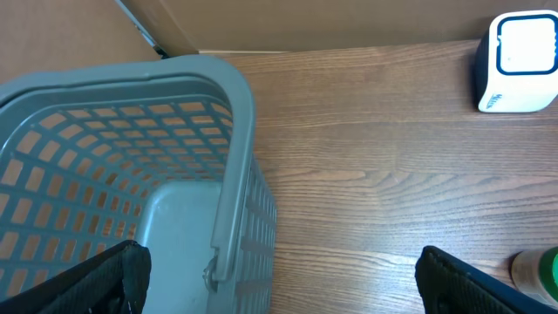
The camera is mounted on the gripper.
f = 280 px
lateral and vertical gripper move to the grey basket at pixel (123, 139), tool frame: 20.0 cm left, 6.5 cm down.
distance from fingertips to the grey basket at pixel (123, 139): 33.6 cm.
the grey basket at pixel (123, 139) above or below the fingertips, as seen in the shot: Above.
